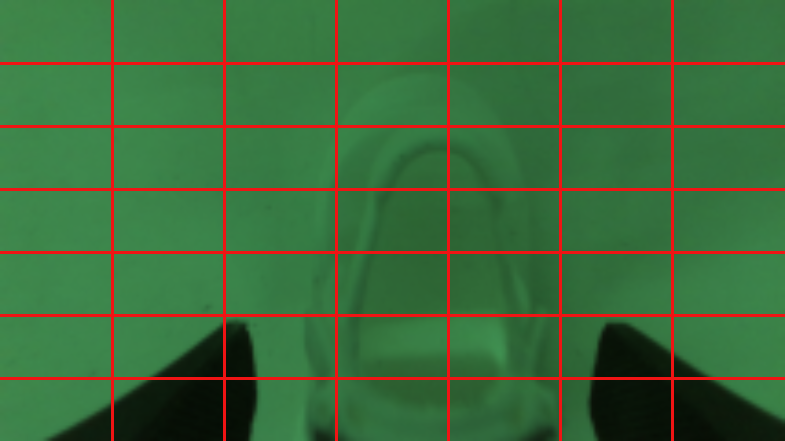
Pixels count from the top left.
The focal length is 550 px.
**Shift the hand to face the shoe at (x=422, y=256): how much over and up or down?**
Right 0.2 centimetres, up 1.4 centimetres.

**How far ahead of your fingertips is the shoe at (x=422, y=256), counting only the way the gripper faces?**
Around 3.1 centimetres.

